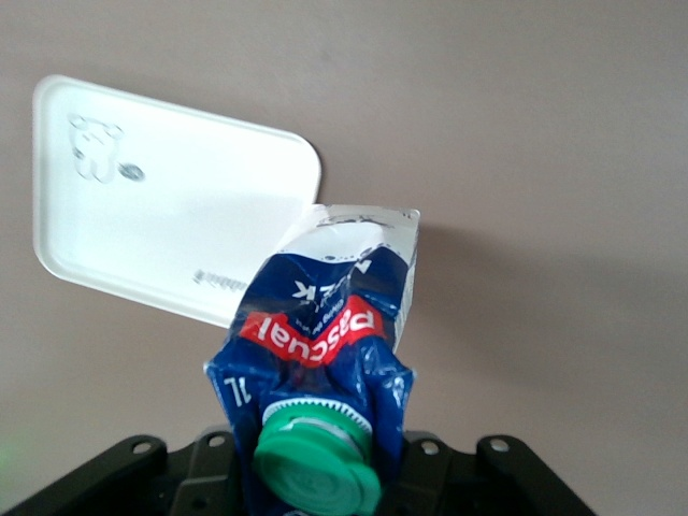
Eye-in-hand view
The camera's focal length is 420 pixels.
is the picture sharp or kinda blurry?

a bit soft and blurry

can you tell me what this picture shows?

a crumpled blue and white carton with a green cap sits by a black gripper, with a white tray-like item behind it on a plain beige surface.

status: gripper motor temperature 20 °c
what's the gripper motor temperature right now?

20 °c

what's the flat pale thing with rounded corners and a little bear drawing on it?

it looks like a white plastic tray or lid.

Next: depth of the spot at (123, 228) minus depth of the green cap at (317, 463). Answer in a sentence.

The camera's distance to the spot at (123, 228) is greater than its distance to the green cap at (317, 463) by 360 mm.

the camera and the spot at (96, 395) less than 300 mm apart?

No

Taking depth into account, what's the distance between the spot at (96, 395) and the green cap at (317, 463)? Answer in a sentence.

The green cap at (317, 463) lies at a distance from the spot at (96, 395) of about 552 mm.

